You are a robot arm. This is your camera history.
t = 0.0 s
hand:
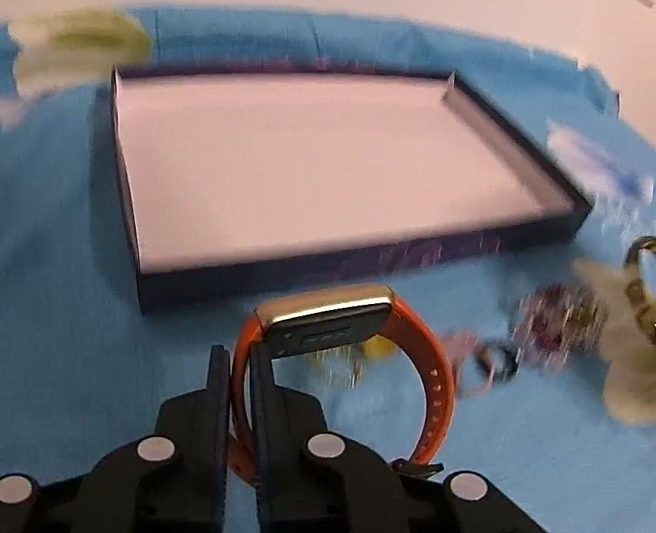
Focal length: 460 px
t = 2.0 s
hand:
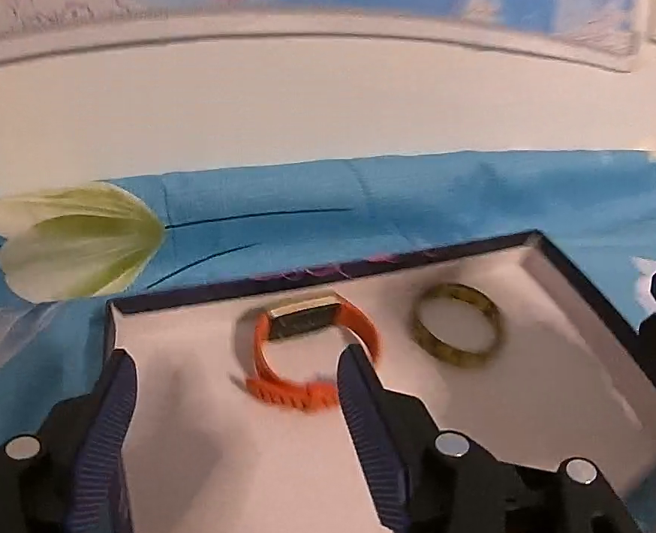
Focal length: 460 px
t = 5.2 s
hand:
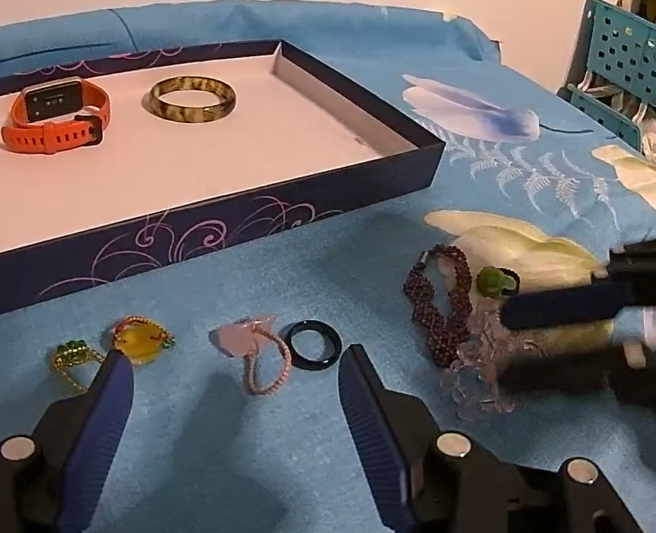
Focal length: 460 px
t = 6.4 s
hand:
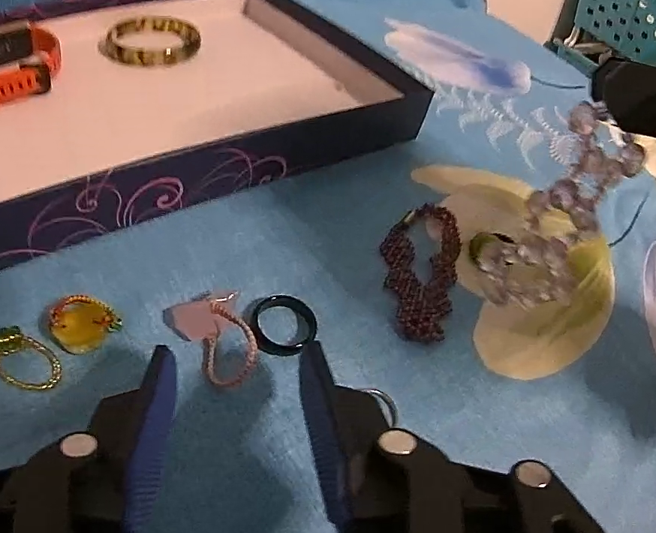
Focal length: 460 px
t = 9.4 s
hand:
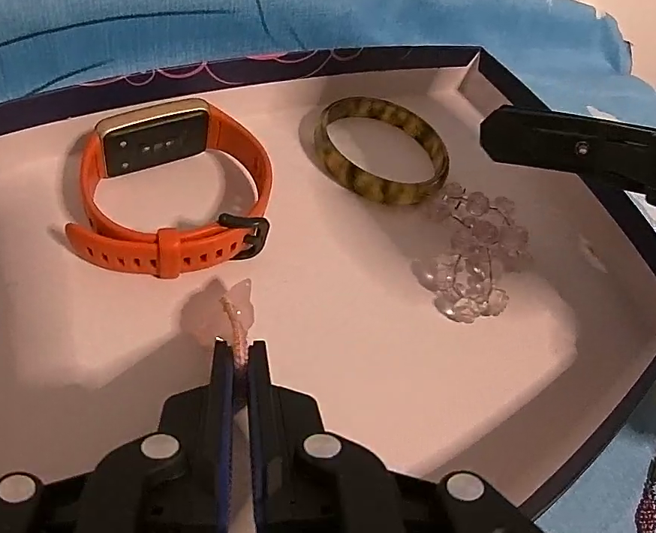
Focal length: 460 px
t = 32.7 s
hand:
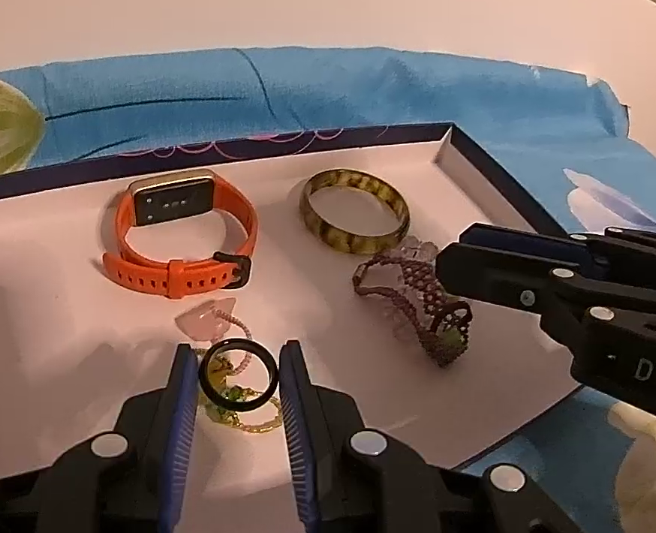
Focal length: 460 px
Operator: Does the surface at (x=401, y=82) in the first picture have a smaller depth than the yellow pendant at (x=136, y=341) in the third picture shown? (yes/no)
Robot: No
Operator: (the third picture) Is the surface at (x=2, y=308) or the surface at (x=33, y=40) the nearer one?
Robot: The surface at (x=2, y=308)
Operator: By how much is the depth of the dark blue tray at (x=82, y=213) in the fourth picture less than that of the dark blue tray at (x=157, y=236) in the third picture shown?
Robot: 0.035 metres
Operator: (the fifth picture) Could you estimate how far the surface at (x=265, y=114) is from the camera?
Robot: 0.191 metres
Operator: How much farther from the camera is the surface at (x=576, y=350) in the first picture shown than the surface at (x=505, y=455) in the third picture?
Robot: 0.069 metres
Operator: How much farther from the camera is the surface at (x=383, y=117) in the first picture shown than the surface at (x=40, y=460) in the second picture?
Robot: 0.282 metres
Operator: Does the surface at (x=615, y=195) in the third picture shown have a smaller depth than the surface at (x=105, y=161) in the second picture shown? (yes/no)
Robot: No
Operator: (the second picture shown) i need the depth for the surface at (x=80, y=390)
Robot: 0.201 metres
